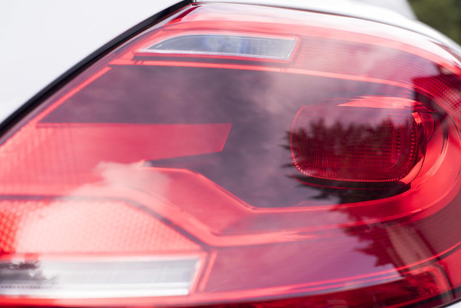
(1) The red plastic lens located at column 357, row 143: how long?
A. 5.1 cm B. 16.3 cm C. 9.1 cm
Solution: C. 9.1 cm
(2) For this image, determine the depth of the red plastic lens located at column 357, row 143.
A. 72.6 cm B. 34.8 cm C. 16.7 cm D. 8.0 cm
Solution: B. 34.8 cm
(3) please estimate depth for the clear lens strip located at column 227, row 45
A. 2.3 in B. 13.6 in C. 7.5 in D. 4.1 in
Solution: B. 13.6 in
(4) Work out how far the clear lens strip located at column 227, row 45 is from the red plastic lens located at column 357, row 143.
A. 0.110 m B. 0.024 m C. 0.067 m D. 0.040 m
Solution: A. 0.110 m
